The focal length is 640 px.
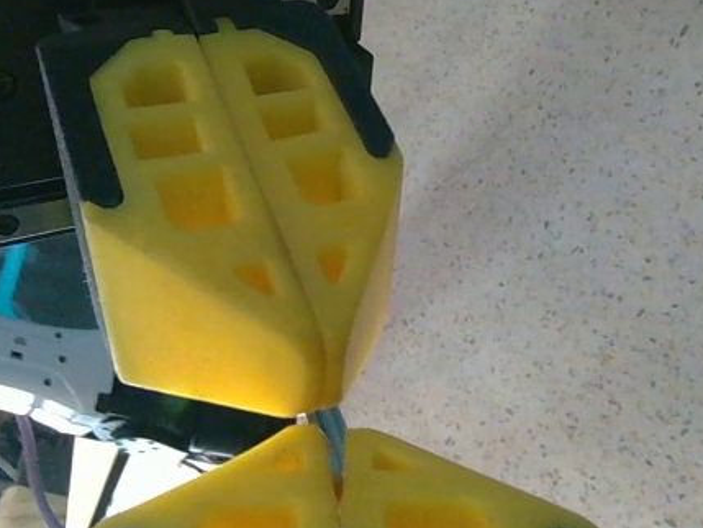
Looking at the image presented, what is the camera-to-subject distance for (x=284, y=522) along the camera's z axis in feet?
0.240

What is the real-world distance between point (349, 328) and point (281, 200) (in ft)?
0.071

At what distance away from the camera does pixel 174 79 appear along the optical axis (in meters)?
0.104

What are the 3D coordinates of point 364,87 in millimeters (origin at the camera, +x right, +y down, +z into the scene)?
(2, -31, 110)

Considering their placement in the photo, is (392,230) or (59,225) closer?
(392,230)

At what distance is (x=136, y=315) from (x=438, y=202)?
0.337 metres

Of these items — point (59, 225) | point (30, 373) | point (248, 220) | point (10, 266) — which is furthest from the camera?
point (10, 266)

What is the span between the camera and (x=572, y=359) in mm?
288

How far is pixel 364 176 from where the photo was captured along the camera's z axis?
9.9cm

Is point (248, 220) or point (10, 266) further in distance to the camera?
point (10, 266)

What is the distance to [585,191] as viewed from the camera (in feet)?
1.000

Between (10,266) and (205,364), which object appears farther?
(10,266)

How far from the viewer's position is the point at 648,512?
0.794ft

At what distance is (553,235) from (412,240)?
12.6 centimetres

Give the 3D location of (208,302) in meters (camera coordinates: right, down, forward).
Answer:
(-0.019, 0.005, 0.084)

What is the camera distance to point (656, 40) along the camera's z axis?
28.8cm

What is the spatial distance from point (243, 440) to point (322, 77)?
0.441 meters

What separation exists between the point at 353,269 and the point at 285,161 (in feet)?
0.068

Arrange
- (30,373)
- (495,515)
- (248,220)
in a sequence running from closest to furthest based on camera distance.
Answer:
1. (495,515)
2. (248,220)
3. (30,373)

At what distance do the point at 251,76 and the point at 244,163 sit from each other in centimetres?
2.3

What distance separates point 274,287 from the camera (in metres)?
0.086

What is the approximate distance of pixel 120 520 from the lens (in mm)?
67

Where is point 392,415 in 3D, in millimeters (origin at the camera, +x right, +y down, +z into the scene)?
(25, 92, 399)
